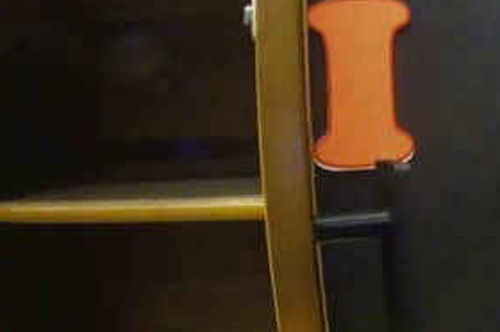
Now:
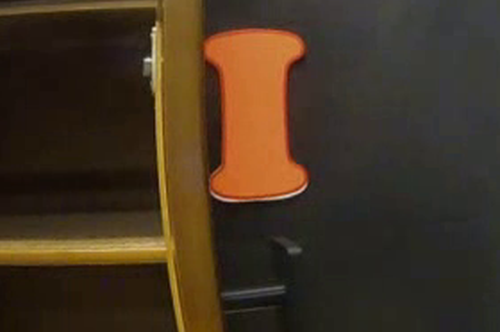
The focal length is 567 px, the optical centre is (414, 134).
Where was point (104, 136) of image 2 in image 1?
[214, 104]
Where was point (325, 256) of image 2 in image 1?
[433, 226]
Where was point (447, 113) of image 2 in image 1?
out of view
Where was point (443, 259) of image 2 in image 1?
out of view
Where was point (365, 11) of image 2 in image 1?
out of view
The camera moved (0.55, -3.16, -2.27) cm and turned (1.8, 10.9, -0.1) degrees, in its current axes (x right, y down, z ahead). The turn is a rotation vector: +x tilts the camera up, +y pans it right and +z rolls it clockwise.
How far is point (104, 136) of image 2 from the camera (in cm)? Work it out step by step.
Match in image 1: (214, 104)
Lens distortion: too large to triangulate
Estimated depth ≈ 70.0 cm
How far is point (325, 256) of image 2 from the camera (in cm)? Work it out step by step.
Match in image 1: (433, 226)
Lens distortion: too large to triangulate
Estimated depth ≈ 101.5 cm
